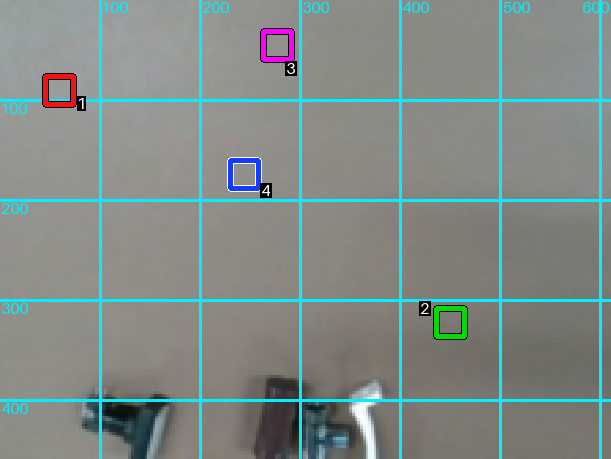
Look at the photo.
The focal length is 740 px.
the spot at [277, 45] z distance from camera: 53.7 centimeters
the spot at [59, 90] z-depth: 54.0 centimeters
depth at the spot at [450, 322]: 57.1 centimeters
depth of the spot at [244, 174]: 55.2 centimeters
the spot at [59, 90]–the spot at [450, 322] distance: 34.0 centimeters
